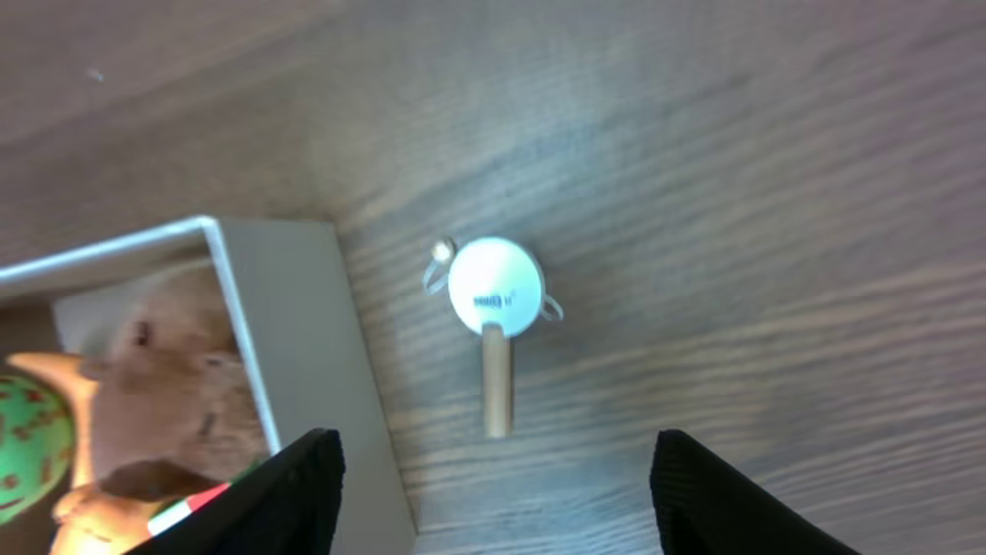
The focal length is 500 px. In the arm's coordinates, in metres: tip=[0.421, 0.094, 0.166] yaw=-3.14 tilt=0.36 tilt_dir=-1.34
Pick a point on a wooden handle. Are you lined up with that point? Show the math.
Wooden handle: pixel (498, 364)
Going straight down, the gripper lands at: (516, 320)
Error right in the image: about -0.009 m
Error up in the image: about -0.024 m
Image right, in the arm's axes = (cos(yaw), sin(yaw)) = (cos(-3.14), sin(-3.14)) = (-1.000, -0.002)
Image up, in the arm's axes = (-sin(yaw), cos(yaw)) = (0.002, -1.000)
Move = error right * image right + error up * image up = -0.009 * (-1.000, -0.002) + (-0.024) * (0.002, -1.000) = (0.009, 0.024) m
New position = tip + move = (0.421, 0.094) + (0.009, 0.024) = (0.430, 0.118) m
Length of the move = sqrt(0.009^2 + 0.024^2) = 0.026 m
Lined up (within 0.02 m)? 0.026 >= 0.02, so no
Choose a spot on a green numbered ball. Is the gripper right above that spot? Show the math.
Green numbered ball: pixel (36, 418)
Going straight down, the gripper lands at: (516, 320)
Error right in the image: about -0.202 m
Error up in the image: about -0.038 m
Image right, in the arm's axes = (cos(yaw), sin(yaw)) = (cos(-3.14), sin(-3.14)) = (-1.000, -0.002)
Image up, in the arm's axes = (-sin(yaw), cos(yaw)) = (0.002, -1.000)
Move = error right * image right + error up * image up = -0.202 * (-1.000, -0.002) + (-0.038) * (0.002, -1.000) = (0.202, 0.038) m
New position = tip + move = (0.421, 0.094) + (0.202, 0.038) = (0.623, 0.132) m
Length of the move = sqrt(0.202^2 + 0.038^2) = 0.206 m
Lined up (within 0.02 m)? 0.206 >= 0.02, so no
